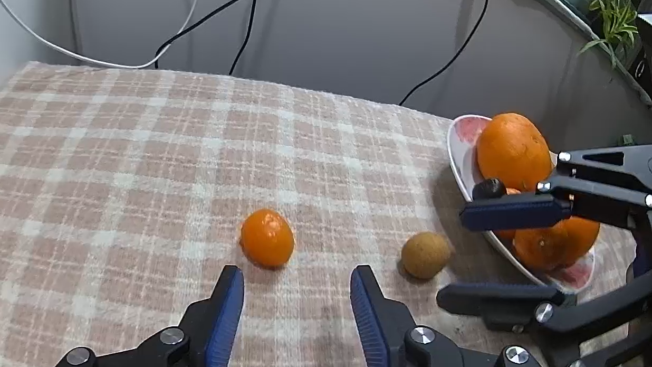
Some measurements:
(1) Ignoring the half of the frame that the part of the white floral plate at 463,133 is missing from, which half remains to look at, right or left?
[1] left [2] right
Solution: 2
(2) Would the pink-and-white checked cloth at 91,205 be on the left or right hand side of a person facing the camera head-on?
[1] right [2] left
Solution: 1
